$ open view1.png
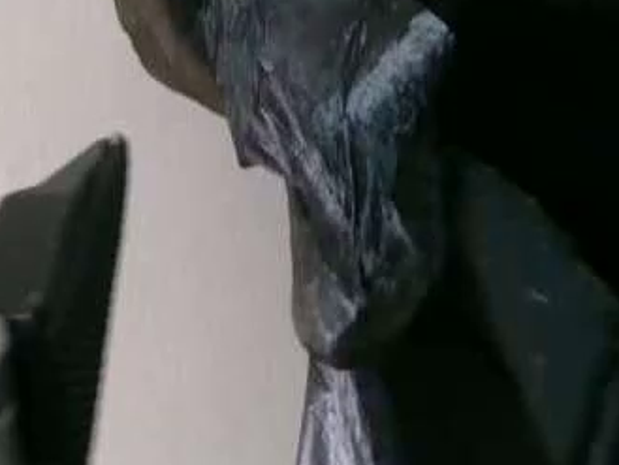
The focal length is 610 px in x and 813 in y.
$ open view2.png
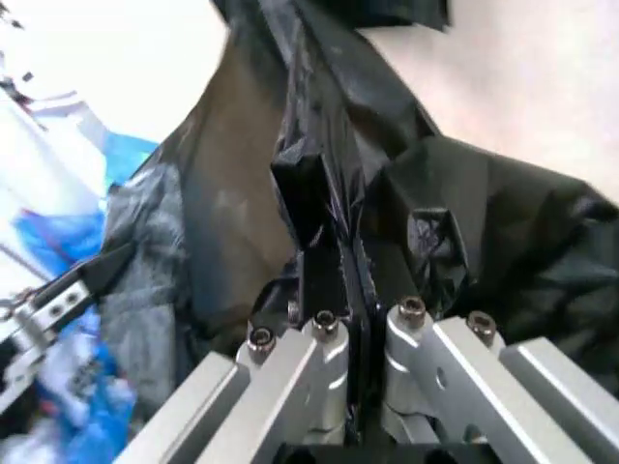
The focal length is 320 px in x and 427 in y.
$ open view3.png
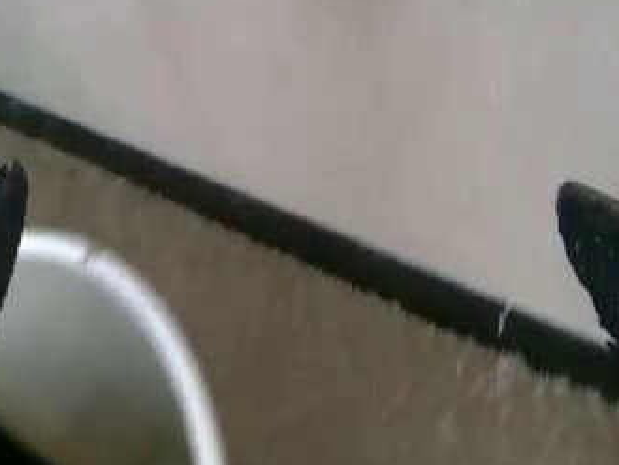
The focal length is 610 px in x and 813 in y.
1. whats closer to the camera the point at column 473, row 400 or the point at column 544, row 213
The point at column 544, row 213 is closest.
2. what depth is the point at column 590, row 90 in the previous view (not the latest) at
Around 354 millimetres.
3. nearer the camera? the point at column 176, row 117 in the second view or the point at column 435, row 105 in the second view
The point at column 435, row 105 in the second view, it seems.
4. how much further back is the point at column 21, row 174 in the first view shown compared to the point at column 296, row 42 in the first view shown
The point at column 21, row 174 in the first view shown is farther by 131 millimetres.
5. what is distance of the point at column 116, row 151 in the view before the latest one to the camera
Depth: 639 millimetres.
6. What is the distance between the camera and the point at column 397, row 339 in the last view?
553 millimetres.
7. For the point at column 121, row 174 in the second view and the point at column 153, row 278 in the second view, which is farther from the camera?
I'd go with the point at column 121, row 174 in the second view.
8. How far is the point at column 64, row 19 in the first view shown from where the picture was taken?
About 204 millimetres.
